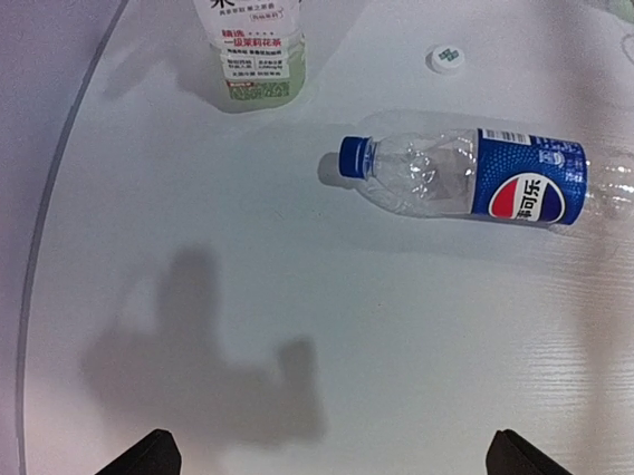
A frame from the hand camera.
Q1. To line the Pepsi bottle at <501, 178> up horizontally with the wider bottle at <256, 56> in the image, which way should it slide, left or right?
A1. Left

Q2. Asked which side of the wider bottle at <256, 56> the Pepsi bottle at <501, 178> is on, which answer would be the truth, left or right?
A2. Right

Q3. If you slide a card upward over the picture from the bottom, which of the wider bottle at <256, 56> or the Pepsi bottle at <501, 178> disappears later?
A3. The wider bottle

